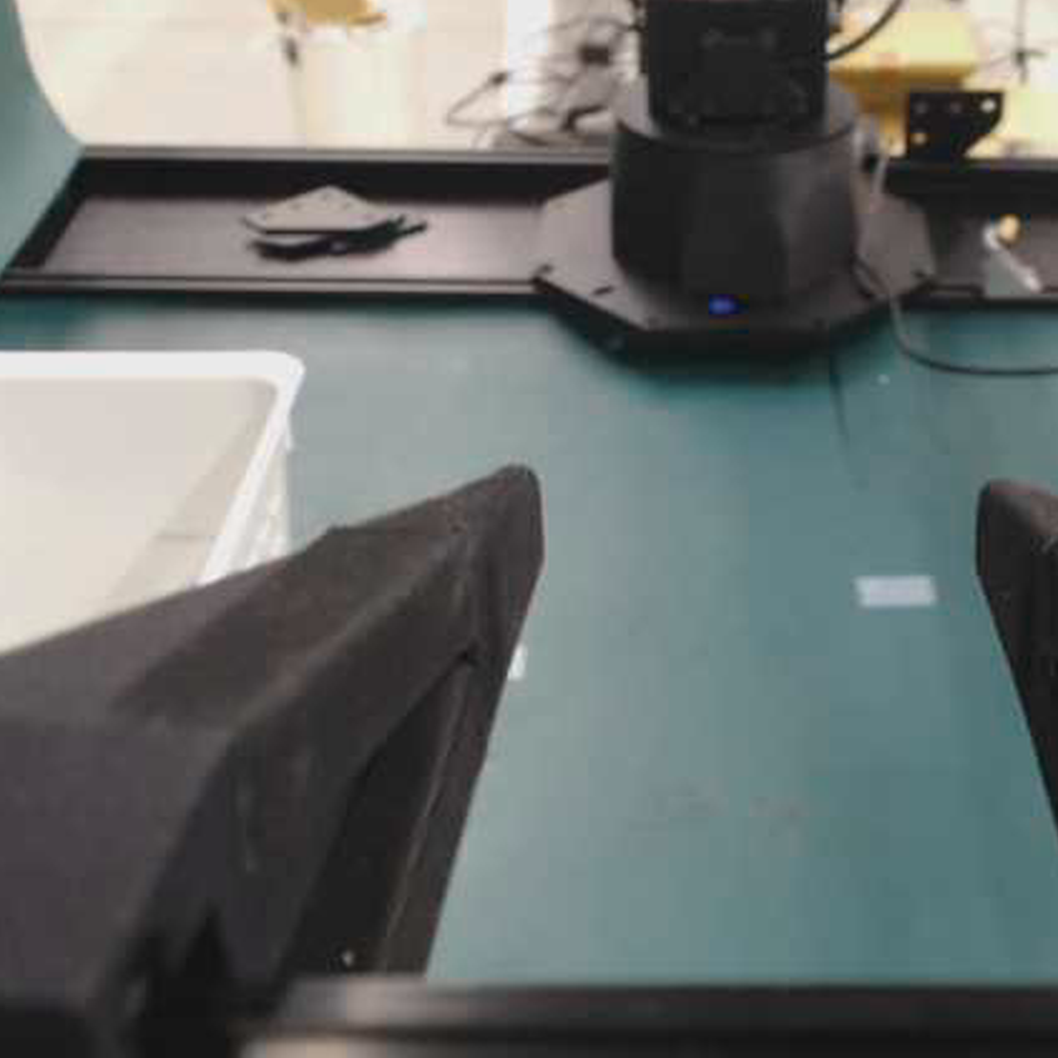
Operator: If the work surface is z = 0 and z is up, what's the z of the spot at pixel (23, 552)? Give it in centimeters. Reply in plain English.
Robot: It's 5.0 centimetres up.
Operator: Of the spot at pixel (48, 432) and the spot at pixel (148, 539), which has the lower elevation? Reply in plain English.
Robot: It's the spot at pixel (148, 539).
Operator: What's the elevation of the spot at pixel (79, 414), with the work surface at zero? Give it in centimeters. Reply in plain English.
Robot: Its height is 10.4 centimetres.
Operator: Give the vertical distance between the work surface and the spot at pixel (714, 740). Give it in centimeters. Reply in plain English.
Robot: It's 0.0 centimetres up.
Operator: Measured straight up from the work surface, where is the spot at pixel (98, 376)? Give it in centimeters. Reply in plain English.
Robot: Its height is 11.7 centimetres.
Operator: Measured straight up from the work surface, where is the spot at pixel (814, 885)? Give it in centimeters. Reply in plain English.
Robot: Its height is 0.0 centimetres.
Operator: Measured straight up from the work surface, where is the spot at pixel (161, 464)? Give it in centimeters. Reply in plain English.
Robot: It's 8.4 centimetres up.
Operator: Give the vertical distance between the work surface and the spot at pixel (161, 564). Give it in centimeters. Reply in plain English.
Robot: It's 4.5 centimetres up.
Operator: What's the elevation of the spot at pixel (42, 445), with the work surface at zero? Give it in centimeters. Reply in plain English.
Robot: It's 9.2 centimetres up.
